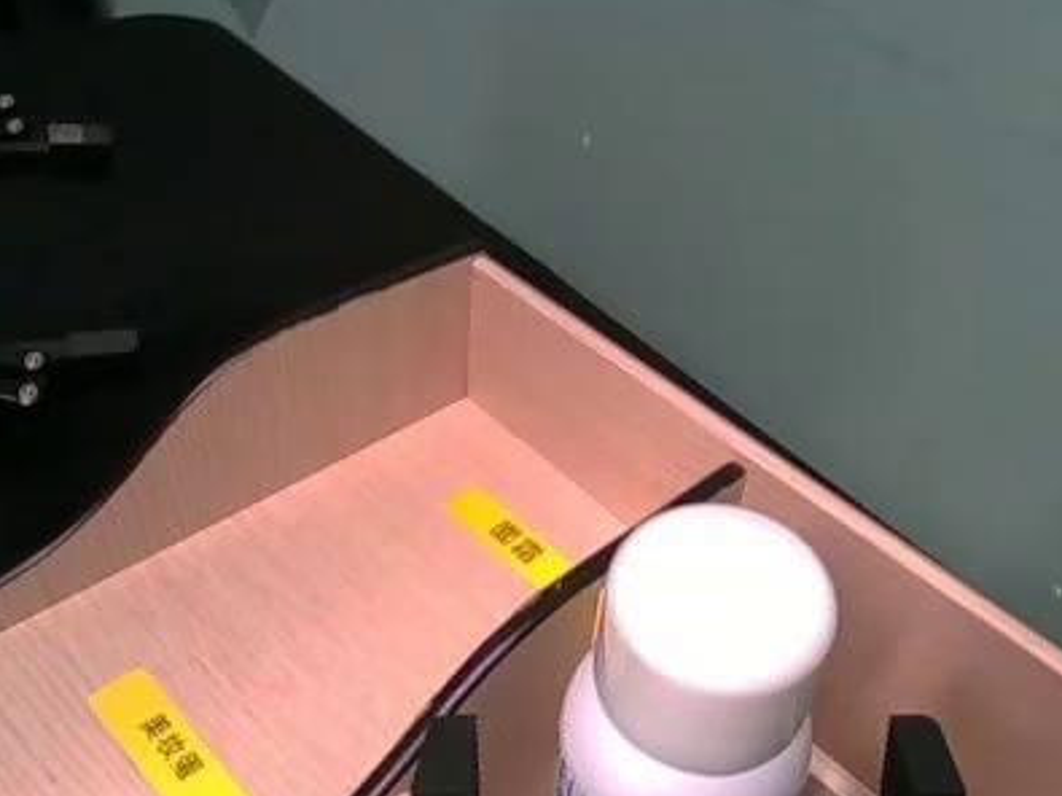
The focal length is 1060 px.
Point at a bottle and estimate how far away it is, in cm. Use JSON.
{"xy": [689, 697], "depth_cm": 15.1}
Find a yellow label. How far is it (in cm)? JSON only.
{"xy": [170, 754], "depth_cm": 24.1}
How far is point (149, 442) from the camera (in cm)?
26.5
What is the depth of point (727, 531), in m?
0.166
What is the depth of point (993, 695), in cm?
24.0
